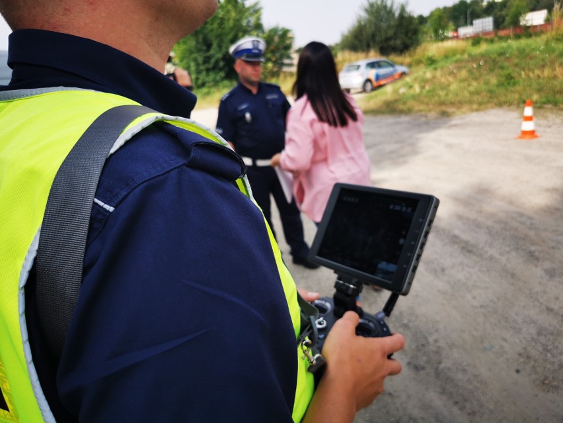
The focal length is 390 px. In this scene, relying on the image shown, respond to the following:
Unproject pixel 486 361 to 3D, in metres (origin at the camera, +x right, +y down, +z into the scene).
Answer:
(1.10, 0.80, 2.09)

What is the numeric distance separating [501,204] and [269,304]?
3.01 metres

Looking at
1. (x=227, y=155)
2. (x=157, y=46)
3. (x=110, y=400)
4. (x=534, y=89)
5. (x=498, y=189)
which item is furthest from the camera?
(x=498, y=189)

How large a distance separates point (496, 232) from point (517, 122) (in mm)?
1136

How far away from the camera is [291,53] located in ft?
86.8

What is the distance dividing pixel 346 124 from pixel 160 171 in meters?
2.24

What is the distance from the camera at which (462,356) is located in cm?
217

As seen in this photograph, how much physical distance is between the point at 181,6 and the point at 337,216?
892mm

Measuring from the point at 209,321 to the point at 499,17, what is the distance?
1.87 m

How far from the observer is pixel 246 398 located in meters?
0.50

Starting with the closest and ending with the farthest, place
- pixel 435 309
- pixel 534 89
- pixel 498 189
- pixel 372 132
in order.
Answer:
pixel 534 89 < pixel 435 309 < pixel 498 189 < pixel 372 132

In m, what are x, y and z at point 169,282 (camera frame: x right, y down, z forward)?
(-0.13, 0.09, 0.47)

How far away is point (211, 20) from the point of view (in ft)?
78.1

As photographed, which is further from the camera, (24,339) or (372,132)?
(372,132)

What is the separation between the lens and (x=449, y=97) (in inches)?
95.2

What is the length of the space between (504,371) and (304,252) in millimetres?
1931

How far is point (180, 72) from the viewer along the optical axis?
415 cm

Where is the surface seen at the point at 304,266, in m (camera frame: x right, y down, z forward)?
(0.21, 0.50, 3.57)

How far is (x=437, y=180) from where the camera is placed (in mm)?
4215

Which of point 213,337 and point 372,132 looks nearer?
point 213,337

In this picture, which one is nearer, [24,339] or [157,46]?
[24,339]

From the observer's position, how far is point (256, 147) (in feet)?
11.8

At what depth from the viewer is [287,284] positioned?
73cm
